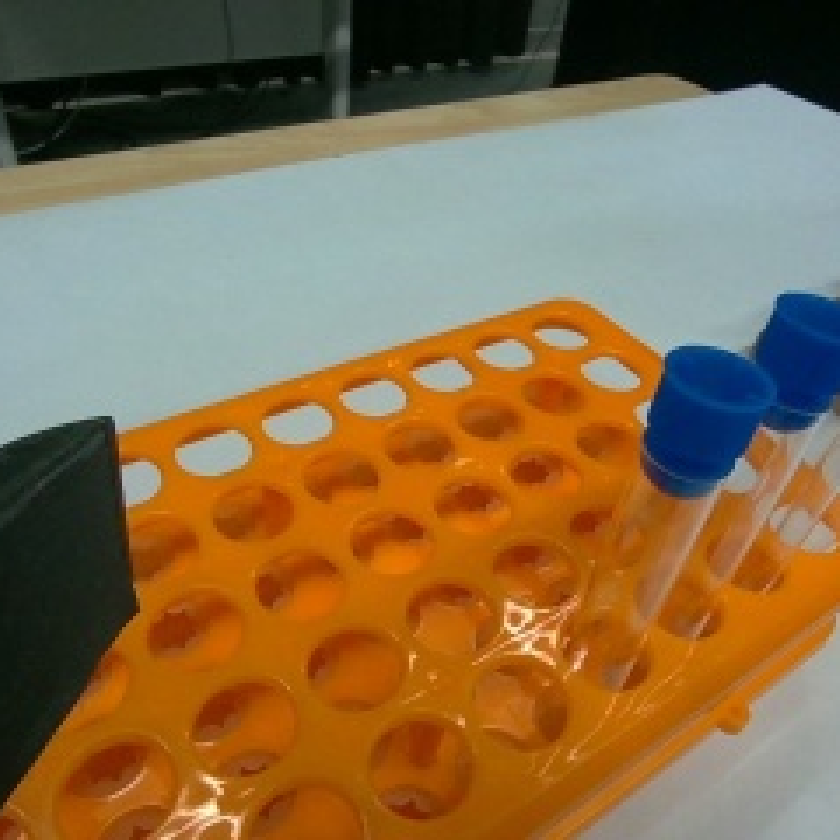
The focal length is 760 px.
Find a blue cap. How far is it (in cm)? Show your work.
Position in the image: (715, 393)
Opposite edges: (680, 496), (728, 353)
Apparent size = √((728 − 680)² + (496 − 353)²) = 151 px
True size ≈ 2.3 cm
Distance from the camera = focal length × true size ÷ apparent size = 760 × 2.3 ÷ 151 = 11.6 cm
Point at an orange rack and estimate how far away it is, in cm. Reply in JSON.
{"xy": [334, 698], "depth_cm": 14.4}
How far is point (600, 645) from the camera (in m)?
0.15
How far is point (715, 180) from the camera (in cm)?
46.2
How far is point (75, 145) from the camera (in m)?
1.78
